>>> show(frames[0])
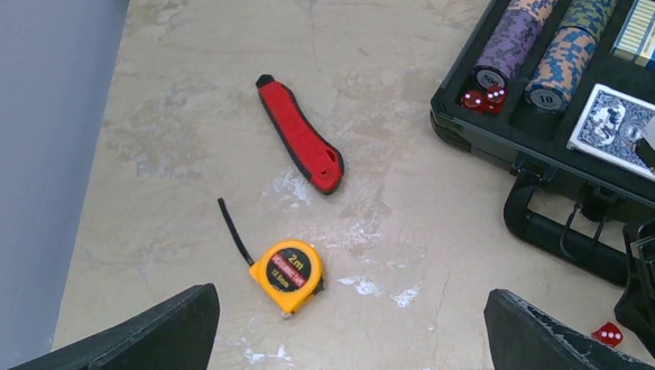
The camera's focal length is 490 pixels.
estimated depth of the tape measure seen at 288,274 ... 0.425 m
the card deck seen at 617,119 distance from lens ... 0.387 m
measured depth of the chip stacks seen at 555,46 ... 0.418 m
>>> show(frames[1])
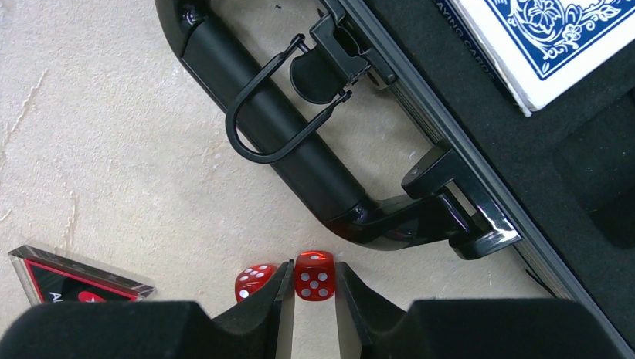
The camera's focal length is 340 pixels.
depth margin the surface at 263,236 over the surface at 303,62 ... 0.053 m
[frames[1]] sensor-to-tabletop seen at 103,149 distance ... 0.159 m
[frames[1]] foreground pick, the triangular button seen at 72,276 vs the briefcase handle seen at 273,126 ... the briefcase handle
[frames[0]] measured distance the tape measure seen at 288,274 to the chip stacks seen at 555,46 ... 0.310 m
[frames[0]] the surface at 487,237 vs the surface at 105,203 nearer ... the surface at 487,237
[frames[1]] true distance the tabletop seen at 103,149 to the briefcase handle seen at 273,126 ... 0.090 m
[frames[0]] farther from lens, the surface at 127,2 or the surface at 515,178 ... the surface at 127,2
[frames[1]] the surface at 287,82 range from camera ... 0.139 m
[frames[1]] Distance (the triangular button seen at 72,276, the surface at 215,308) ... 0.072 m
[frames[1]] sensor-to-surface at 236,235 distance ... 0.163 m
